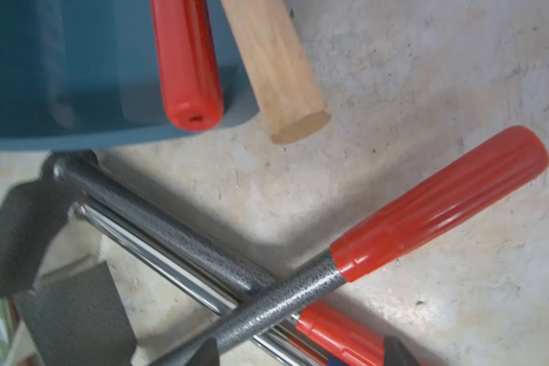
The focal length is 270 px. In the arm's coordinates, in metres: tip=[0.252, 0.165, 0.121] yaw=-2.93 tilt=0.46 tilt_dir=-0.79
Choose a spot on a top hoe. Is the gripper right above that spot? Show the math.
Top hoe: at (440, 204)
Spot straight below the gripper: (332, 277)
Error right in the image ≈ 0.052 m
Error up in the image ≈ 0.041 m
Image right, in the arm's axes = (cos(yaw), sin(yaw)) = (cos(-2.93), sin(-2.93)) = (-0.978, -0.210)
Image up, in the arm's axes = (-sin(yaw), cos(yaw)) = (0.210, -0.978)
Move = error right · image right + error up · image up = 0.052 · (-0.978, -0.210) + 0.041 · (0.210, -0.978) = (-0.042, -0.051) m
Goal = tip + move = (0.252, 0.165) + (-0.042, -0.051) = (0.210, 0.114) m
Length of the move = √((-0.042)² + (-0.051)²) = 0.066 m
Lined up (within 0.02 m)? 0.066 ≥ 0.02, so no
